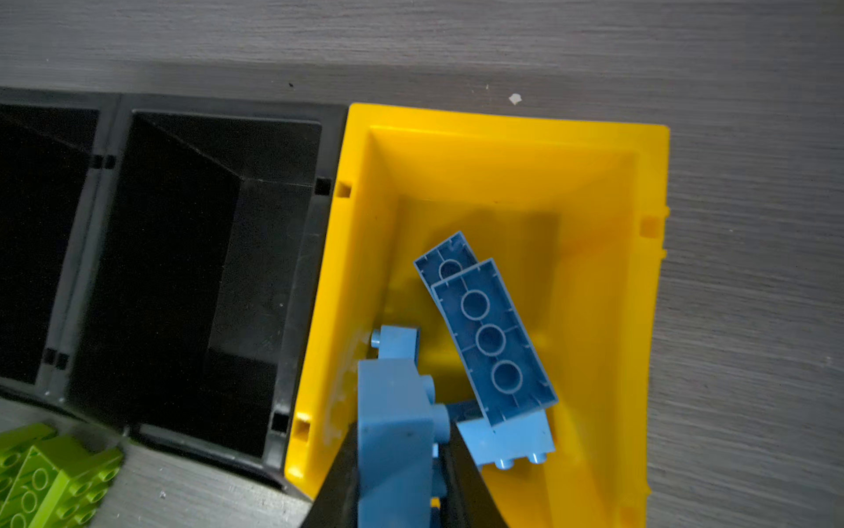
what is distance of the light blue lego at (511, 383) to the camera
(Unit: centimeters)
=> Approximately 13.1 centimeters.
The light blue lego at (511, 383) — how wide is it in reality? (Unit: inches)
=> 1.2 inches
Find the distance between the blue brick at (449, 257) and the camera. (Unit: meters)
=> I'd say 0.163 meters.
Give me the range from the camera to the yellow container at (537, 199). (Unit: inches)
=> About 6.4 inches from the camera.
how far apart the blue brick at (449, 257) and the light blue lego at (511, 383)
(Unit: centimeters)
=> It comes to 6.6 centimeters.
